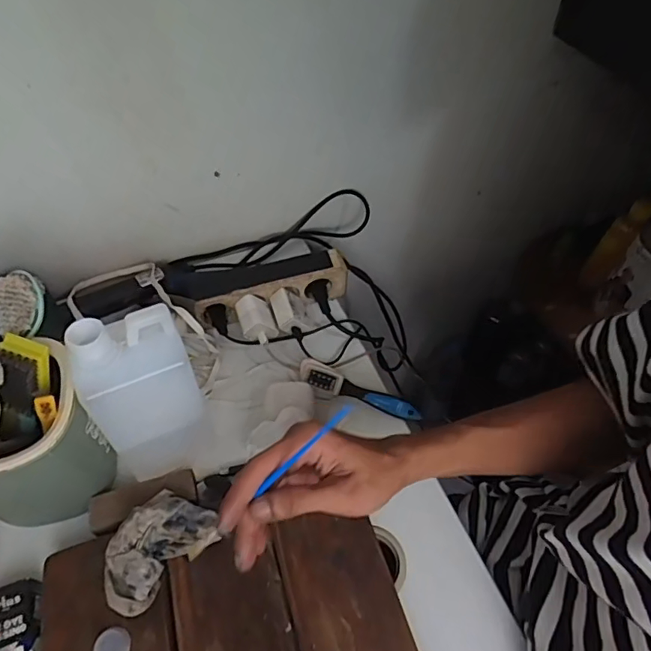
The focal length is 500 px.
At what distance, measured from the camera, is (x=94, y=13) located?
449mm

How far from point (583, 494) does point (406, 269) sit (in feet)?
2.190

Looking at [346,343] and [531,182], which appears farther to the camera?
[531,182]

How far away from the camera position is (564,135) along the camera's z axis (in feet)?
2.823

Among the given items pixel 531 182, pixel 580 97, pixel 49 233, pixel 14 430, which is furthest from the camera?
pixel 531 182

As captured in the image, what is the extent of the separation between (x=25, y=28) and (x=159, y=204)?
227 millimetres

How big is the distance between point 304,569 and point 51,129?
1.632 ft

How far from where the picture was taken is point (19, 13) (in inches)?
16.99

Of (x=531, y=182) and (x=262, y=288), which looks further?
(x=531, y=182)

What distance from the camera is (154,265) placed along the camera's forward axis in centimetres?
65.4

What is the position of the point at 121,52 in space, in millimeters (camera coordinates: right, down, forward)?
(-198, -264, 486)

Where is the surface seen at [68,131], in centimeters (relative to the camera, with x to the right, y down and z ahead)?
(-26.9, -20.3, 52.5)

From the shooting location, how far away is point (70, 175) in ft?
1.845

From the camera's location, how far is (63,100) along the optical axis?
0.499 meters

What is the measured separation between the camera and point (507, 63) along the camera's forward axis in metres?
0.677

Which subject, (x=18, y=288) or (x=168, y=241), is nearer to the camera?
(x=18, y=288)

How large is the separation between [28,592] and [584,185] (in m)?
1.028

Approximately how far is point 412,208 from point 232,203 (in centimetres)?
39.2

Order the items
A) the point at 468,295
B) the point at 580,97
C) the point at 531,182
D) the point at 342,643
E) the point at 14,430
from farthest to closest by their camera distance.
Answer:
the point at 468,295
the point at 531,182
the point at 580,97
the point at 14,430
the point at 342,643

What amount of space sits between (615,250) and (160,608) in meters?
0.840

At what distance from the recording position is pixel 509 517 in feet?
1.778

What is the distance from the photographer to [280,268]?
2.134ft

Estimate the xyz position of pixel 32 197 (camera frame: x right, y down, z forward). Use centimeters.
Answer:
(-33.2, -14.5, 57.0)
